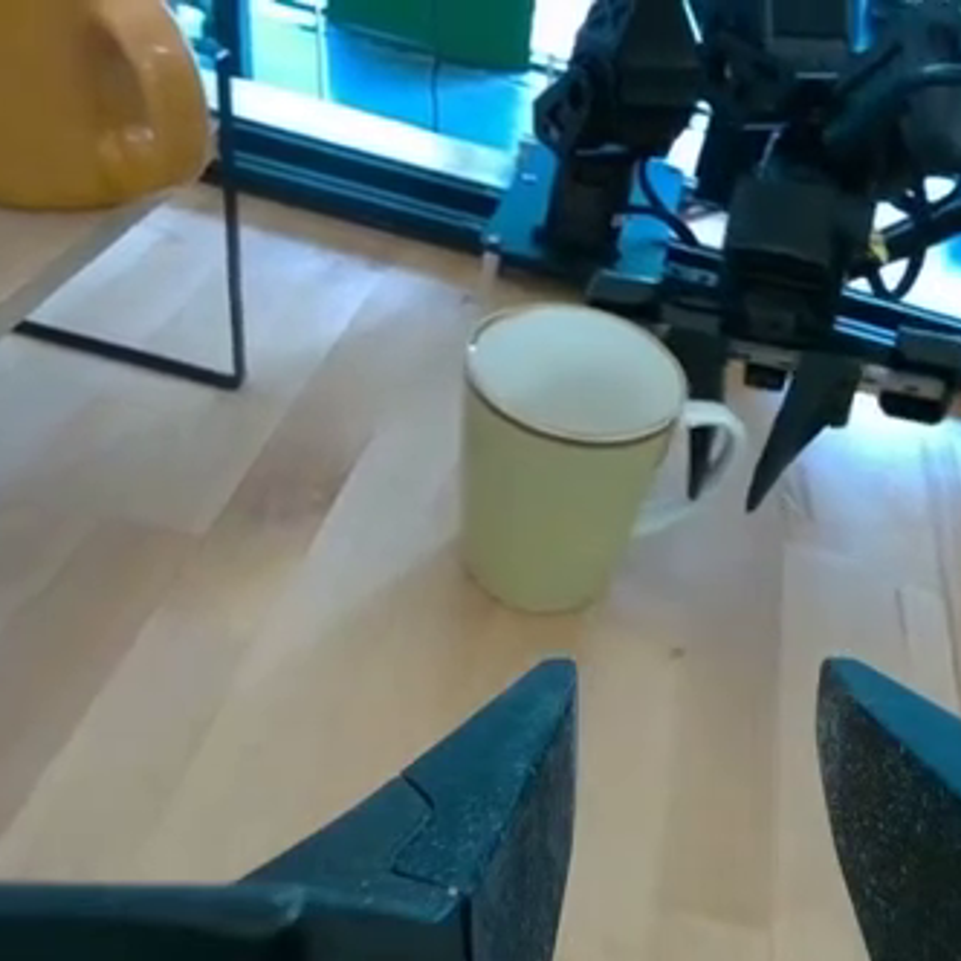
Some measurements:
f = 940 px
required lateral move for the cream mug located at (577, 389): left
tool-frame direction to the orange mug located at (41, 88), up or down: up
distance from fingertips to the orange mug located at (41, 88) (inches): 13.3
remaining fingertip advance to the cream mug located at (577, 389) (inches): 11.0
